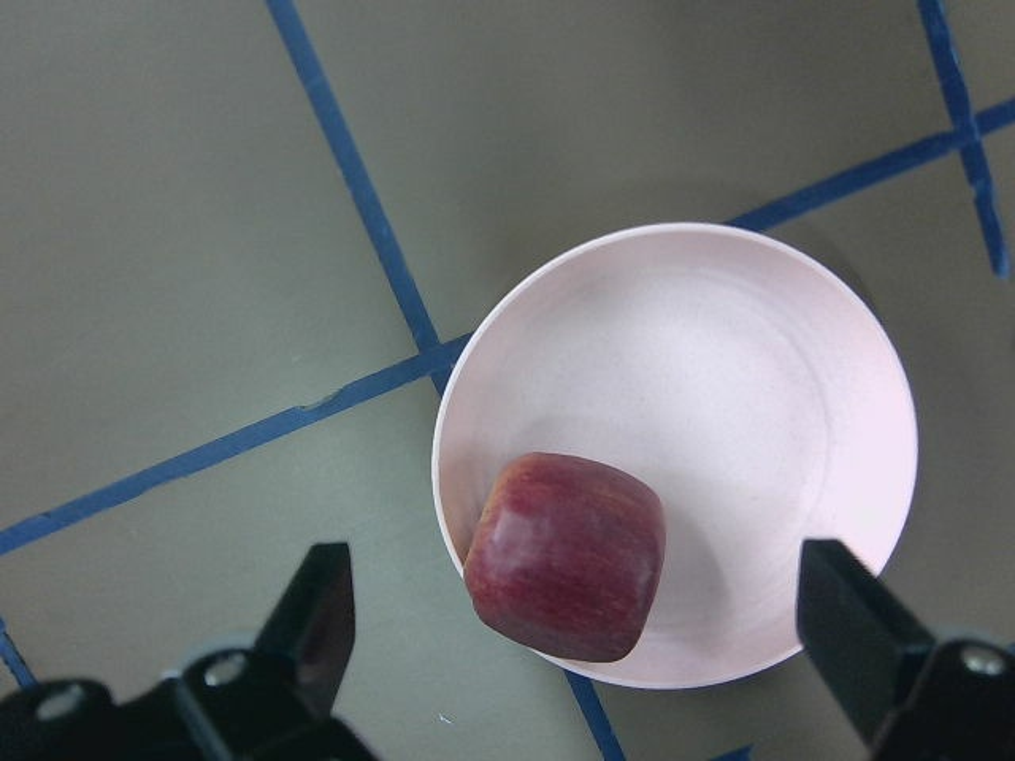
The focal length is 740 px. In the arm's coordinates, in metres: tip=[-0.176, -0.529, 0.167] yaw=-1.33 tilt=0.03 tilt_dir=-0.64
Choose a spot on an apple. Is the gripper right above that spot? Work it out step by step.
Apple: at (568, 543)
Where the gripper would land: (546, 399)
Error right in the image ≈ 0.005 m
Error up in the image ≈ -0.036 m
Image right, in the arm's axes = (cos(yaw), sin(yaw)) = (cos(-1.33), sin(-1.33)) = (0.238, -0.971)
Image up, in the arm's axes = (-sin(yaw), cos(yaw)) = (0.971, 0.238)
Move = error right × image right + error up × image up = 0.005 × (0.238, -0.971) + (-0.036) × (0.971, 0.238) = (-0.034, -0.013) m
New position = tip + move = (-0.176, -0.529) + (-0.034, -0.013) = (-0.210, -0.542) m
Distance to move = √((-0.034)² + (-0.013)²) = 0.036 m
Lined up (within 0.02 m)? 0.036 ≥ 0.02, so no
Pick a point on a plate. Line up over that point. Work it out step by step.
Plate: at (689, 355)
Where the gripper would land: (546, 399)
Error right in the image ≈ 0.060 m
Error up in the image ≈ 0.017 m
Image right, in the arm's axes = (cos(yaw), sin(yaw)) = (cos(-1.33), sin(-1.33)) = (0.238, -0.971)
Image up, in the arm's axes = (-sin(yaw), cos(yaw)) = (0.971, 0.238)
Move = error right × image right + error up × image up = 0.060 × (0.238, -0.971) + 0.017 × (0.971, 0.238) = (0.031, -0.054) m
New position = tip + move = (-0.176, -0.529) + (0.031, -0.054) = (-0.145, -0.583) m
Distance to move = √(0.031² + (-0.054)²) = 0.062 m
Lined up before moving (within 0.02 m)? 0.062 ≥ 0.02, so no
